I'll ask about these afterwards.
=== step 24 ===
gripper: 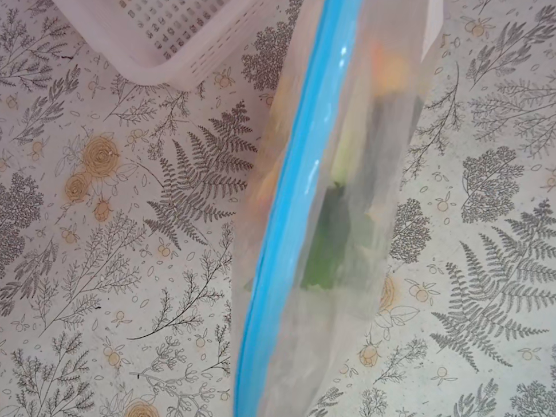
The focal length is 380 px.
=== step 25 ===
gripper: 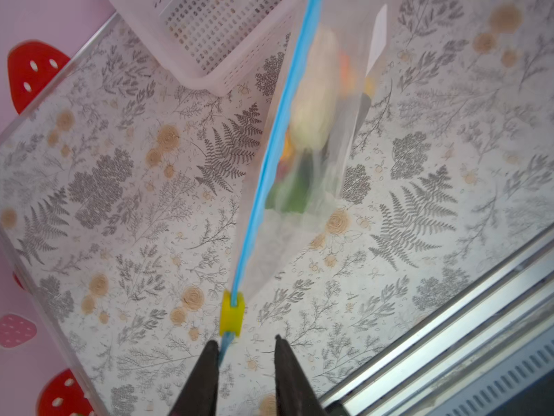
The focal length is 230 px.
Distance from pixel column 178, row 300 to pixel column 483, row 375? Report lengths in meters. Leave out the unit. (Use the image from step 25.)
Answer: 0.46
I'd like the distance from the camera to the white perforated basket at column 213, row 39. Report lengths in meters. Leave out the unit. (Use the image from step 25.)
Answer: 0.40
